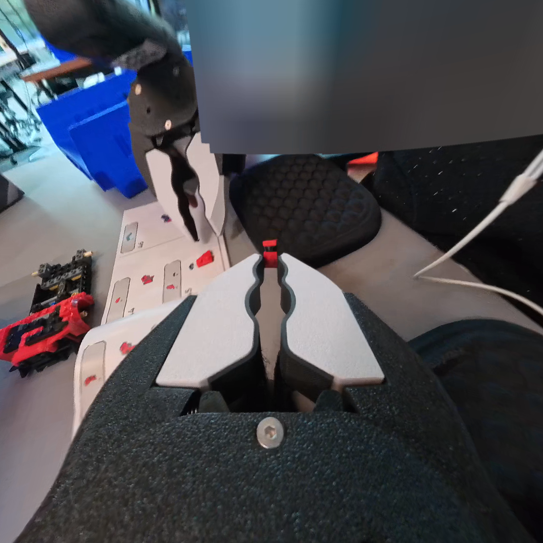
hey which is further back, point (276, 402) or point (86, 241)
Return JSON.
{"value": "point (86, 241)"}
Please estimate how far point (194, 361) lies from point (205, 221). Report lengths in centimetres. Return JSON.
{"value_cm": 22.9}
Along the viewing direction, how far away is point (60, 267)? Report lengths in centimetres. Return JSON.
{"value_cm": 26.2}
